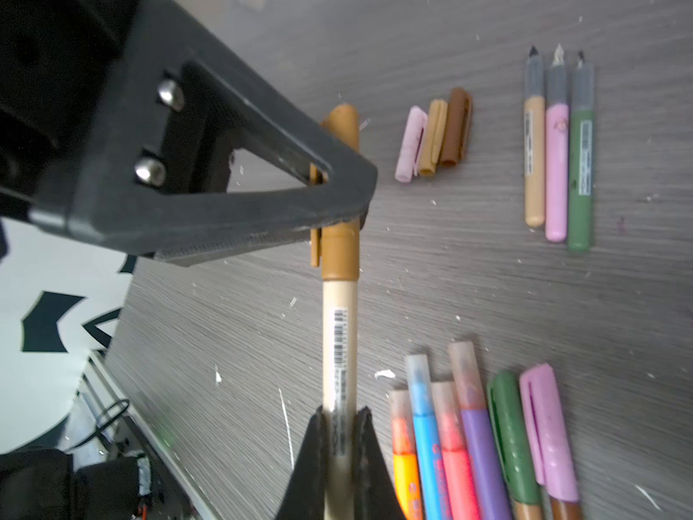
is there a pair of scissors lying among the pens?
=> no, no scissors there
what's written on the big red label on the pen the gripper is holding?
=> there's no red label, just a white barcode sticker
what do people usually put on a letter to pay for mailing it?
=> a postage stamp
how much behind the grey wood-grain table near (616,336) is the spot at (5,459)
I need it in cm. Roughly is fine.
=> 10 cm
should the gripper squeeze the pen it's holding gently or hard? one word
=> gently
